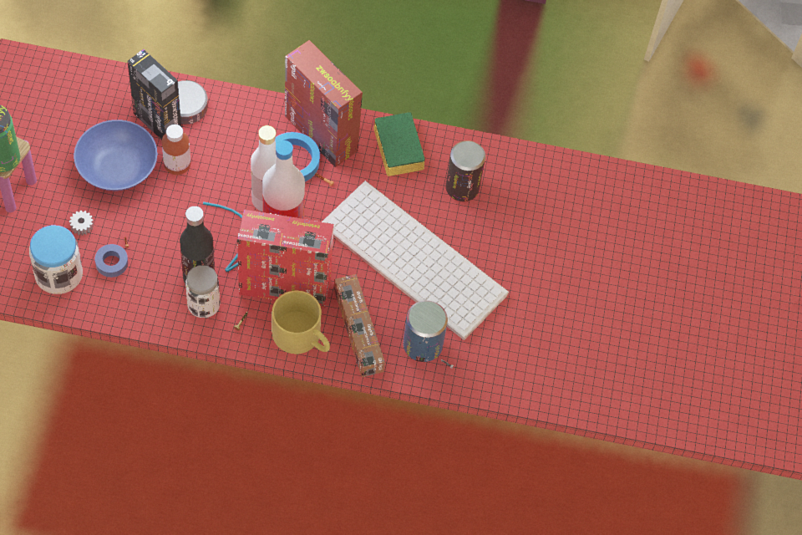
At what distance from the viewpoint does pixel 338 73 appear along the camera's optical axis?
3377 millimetres

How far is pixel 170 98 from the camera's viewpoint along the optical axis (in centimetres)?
340.5

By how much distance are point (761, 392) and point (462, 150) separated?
71.3 centimetres

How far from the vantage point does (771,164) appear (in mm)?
4365

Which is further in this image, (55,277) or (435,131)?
(435,131)

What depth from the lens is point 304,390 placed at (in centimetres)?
400.1

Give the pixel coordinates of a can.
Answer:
[465,170]

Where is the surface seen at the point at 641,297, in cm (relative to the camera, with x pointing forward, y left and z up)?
(342.2, -45.3, -5.6)

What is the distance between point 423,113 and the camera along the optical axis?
437.3 cm

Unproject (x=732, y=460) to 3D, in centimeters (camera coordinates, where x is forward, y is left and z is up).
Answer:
(327.5, -59.7, -34.7)

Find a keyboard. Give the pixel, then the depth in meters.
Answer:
[414,258], 3.412 meters

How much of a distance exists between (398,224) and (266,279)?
29.9 centimetres

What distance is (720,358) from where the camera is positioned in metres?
3.371

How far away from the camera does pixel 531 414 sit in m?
3.291

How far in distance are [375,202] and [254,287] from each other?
0.991 ft

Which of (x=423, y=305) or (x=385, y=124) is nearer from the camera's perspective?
(x=423, y=305)

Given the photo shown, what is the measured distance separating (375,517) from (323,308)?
0.684m

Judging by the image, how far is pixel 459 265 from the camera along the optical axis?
3.413m

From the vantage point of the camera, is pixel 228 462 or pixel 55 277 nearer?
pixel 55 277
